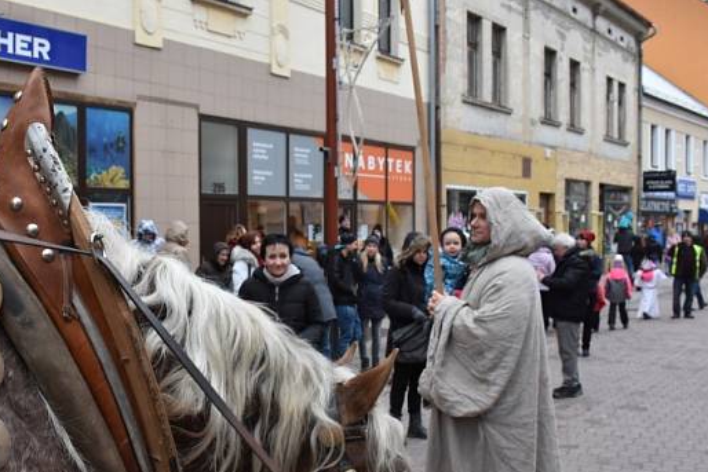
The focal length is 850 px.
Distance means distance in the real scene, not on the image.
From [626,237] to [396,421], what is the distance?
2322 centimetres

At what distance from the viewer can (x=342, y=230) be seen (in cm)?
1280

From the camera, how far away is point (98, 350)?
1.56m

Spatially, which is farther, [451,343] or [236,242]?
[236,242]

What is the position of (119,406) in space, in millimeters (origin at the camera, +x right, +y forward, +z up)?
(-448, 1573, -326)

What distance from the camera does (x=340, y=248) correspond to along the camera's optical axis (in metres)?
10.2

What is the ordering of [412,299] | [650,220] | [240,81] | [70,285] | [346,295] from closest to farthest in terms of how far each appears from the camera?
[70,285], [412,299], [346,295], [240,81], [650,220]

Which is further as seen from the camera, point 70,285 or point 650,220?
point 650,220

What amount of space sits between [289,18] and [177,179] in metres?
3.67

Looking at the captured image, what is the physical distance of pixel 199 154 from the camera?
11.8 metres

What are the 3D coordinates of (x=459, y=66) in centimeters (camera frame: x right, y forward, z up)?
(218, 1816, 353)

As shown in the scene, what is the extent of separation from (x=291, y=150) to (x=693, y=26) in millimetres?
33585

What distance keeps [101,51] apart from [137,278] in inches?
359

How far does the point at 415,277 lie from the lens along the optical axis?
24.8ft

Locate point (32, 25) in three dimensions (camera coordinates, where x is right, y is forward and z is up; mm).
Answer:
(-3572, 9251, 2345)

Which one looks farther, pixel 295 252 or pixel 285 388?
pixel 295 252

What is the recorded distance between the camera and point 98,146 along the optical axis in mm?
10173

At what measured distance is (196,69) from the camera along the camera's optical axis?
1163 centimetres

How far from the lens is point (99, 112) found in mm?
10203

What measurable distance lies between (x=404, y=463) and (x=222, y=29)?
10852 mm

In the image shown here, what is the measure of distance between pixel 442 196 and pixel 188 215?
731 centimetres

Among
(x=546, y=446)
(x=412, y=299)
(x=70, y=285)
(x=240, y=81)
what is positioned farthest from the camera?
(x=240, y=81)

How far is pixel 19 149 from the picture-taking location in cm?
163
